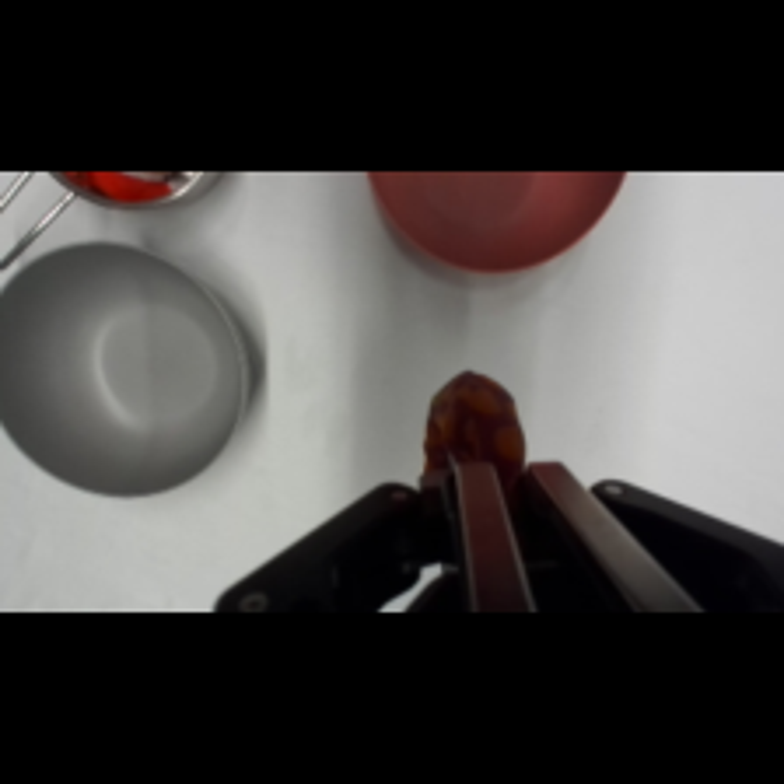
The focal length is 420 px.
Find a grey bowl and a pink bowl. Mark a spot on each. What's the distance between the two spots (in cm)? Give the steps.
Grey bowl: pixel (120, 365), depth ≈ 34.3 cm
Pink bowl: pixel (495, 215), depth ≈ 33.1 cm
Gap in the image plane ≈ 32.3 cm
Depth gap = 34.3 - 33.1 = 1.2 cm
Total distance = sqrt(gap in the image plane^2 + depth gap^2) = sqrt(32.3^2 + 1.2^2) = 32.3 cm
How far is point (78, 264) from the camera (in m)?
0.287
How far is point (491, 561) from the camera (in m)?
0.079
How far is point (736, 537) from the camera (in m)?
0.088
